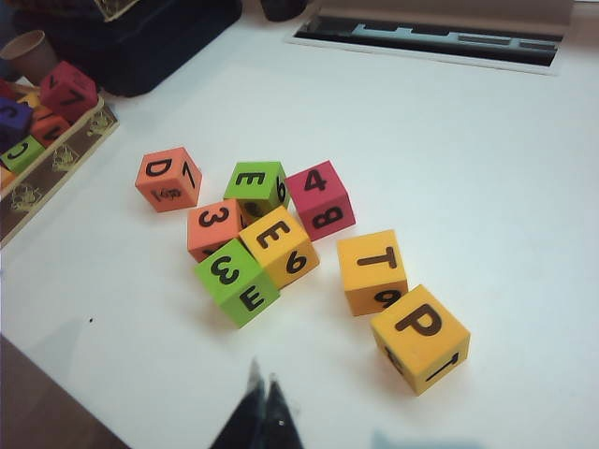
1. If the photo is cropped starting at the upper edge, would the red-orange block seen at (169, 178) be removed before the green block seen at (238, 284)?
yes
2. If a horizontal line sweeps down the photo from its top edge, which would it touch first, the red-orange block seen at (169, 178) or the green block seen at (238, 284)?
the red-orange block
